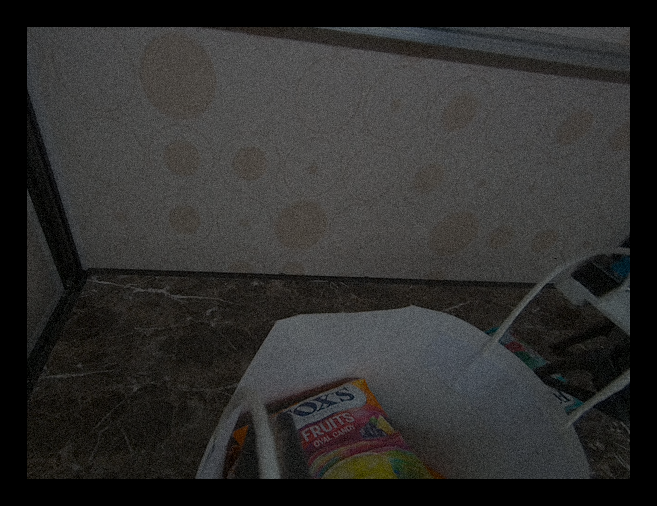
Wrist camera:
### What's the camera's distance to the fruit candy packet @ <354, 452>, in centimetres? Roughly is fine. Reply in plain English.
It's 23 centimetres away.

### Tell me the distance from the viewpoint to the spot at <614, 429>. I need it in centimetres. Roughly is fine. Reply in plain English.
Roughly 57 centimetres.

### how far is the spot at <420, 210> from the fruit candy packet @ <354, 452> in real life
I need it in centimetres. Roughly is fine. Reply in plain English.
Looks like 51 centimetres.

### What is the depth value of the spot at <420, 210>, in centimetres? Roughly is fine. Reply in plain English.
The depth is 67 centimetres.

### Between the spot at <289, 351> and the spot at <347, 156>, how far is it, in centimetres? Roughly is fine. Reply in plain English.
I get 40 centimetres.

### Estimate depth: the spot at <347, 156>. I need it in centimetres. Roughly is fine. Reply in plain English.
Its depth is about 56 centimetres.

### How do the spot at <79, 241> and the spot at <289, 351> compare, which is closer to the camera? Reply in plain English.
The spot at <289, 351> is nearer the lens.

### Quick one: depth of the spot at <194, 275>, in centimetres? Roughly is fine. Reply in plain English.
58 centimetres or so.

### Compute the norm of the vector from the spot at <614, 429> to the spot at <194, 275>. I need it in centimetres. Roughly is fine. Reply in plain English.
My estimate is 73 centimetres.

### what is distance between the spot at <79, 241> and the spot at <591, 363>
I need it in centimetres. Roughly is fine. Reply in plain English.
Close to 75 centimetres.

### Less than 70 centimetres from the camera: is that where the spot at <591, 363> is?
Yes.

